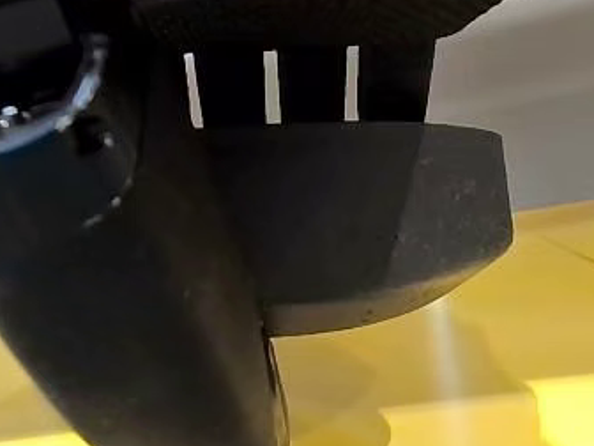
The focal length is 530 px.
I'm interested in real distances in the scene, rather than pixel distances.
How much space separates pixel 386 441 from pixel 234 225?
0.297 feet

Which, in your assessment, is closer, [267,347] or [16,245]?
[16,245]

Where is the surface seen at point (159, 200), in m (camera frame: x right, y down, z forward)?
(-0.015, -0.003, 0.059)

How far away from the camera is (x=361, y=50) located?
10.5 centimetres

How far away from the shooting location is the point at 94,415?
65mm

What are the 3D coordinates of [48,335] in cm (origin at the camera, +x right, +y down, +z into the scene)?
(-2.9, 1.3, 5.9)

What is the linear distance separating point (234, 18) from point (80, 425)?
54mm

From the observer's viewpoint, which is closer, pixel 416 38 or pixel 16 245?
pixel 16 245

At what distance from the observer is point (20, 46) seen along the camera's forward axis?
0.05 meters

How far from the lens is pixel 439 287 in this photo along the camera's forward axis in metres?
0.09

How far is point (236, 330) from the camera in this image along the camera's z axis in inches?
2.77

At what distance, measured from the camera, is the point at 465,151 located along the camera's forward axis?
9.1cm

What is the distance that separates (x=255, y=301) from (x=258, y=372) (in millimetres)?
10

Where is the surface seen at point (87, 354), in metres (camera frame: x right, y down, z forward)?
(-0.025, 0.016, 0.061)

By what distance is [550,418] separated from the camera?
14.4cm

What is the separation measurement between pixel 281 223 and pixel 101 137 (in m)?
0.03

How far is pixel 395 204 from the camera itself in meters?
0.08

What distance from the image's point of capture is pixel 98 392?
2.51 inches

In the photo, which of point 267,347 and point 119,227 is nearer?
point 119,227
